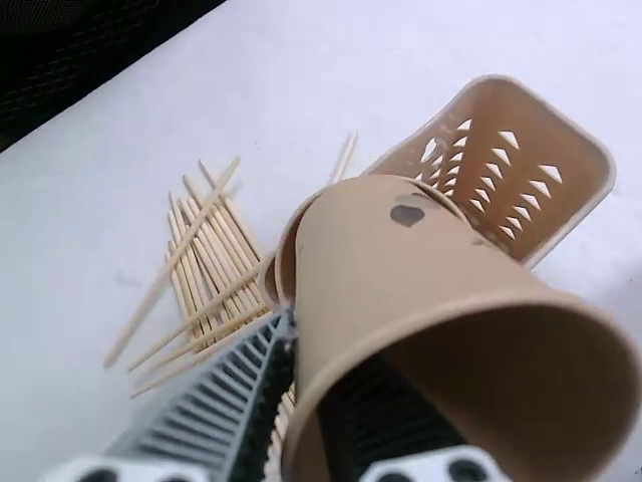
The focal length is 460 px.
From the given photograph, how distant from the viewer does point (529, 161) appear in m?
0.231

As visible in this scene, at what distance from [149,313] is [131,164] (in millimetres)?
122

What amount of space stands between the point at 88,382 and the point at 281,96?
26.5 cm

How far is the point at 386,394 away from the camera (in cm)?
9.7

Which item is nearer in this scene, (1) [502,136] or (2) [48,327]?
(1) [502,136]

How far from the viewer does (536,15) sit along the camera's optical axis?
0.355 meters

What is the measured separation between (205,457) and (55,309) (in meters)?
0.328

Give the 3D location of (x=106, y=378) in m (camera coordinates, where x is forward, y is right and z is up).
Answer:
(0.344, -0.154, -0.106)

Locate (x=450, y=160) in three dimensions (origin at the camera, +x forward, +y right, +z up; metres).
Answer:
(0.260, 0.079, 0.044)

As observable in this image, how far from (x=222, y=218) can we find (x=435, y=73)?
0.659ft

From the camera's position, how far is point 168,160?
0.369 m

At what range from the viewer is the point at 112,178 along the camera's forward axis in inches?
14.63

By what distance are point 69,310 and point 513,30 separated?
0.407m

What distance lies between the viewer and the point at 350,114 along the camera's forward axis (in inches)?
14.10

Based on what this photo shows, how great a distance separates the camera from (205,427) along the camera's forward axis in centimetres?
9.0

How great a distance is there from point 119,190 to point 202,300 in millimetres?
114

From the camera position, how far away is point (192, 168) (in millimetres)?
366

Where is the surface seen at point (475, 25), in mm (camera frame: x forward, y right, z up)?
(359, 129, 166)

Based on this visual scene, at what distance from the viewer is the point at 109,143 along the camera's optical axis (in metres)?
0.378

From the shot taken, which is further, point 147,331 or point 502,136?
point 147,331

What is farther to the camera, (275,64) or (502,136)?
(275,64)
